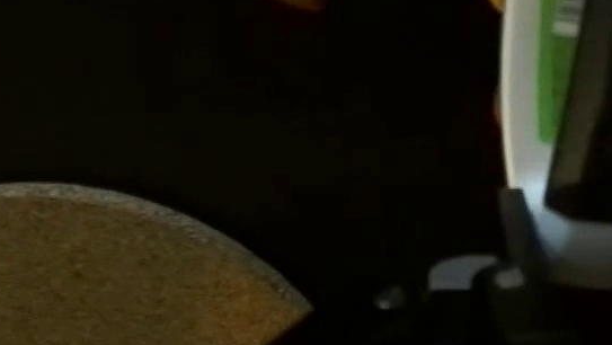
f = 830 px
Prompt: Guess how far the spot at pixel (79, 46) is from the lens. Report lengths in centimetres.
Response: approx. 22.3 centimeters

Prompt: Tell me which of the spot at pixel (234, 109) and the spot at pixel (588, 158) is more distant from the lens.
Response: the spot at pixel (234, 109)

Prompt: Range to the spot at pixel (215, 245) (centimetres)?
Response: approx. 22.9 centimeters

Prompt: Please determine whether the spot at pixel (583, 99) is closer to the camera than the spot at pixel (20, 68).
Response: yes

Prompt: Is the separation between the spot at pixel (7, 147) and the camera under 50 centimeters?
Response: yes

